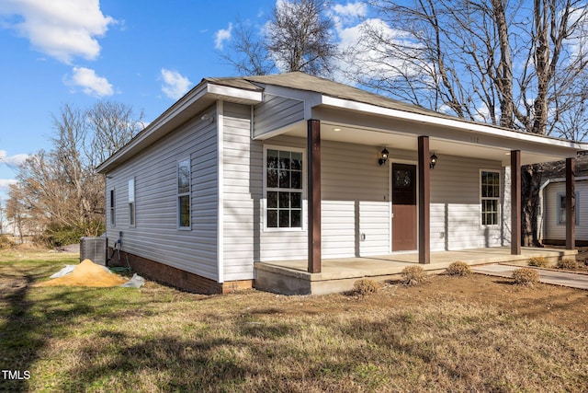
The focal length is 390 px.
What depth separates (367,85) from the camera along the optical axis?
16578 mm

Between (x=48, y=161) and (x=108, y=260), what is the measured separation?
1375 centimetres

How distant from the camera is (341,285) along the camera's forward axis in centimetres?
575

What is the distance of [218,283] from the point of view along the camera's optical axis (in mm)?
6574

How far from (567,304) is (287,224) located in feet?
14.2

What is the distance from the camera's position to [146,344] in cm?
371

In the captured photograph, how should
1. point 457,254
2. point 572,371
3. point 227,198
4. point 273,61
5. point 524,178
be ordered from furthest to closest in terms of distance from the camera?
1. point 273,61
2. point 524,178
3. point 457,254
4. point 227,198
5. point 572,371

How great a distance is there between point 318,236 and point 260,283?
1640mm

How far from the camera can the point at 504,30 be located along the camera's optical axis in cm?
1318

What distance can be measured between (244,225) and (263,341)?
3.23 metres

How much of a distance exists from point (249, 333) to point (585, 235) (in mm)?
15739

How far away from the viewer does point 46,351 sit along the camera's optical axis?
3.60 m

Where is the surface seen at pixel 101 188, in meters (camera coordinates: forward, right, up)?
(24.56, -12.08, 0.52)

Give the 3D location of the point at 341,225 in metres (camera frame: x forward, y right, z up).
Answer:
(7.93, 0.96, -0.60)

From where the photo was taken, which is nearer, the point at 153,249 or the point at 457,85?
the point at 153,249

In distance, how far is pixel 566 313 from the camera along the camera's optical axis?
176 inches

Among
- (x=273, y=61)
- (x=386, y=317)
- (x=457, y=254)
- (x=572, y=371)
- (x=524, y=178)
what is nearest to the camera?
(x=572, y=371)

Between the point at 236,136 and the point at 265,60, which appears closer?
the point at 236,136

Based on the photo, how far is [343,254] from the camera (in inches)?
311

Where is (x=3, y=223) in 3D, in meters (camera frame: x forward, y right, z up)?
(20.20, -15.01, -1.38)

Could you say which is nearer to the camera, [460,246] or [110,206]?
[460,246]

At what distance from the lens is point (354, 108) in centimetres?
576

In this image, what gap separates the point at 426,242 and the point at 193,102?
470 centimetres
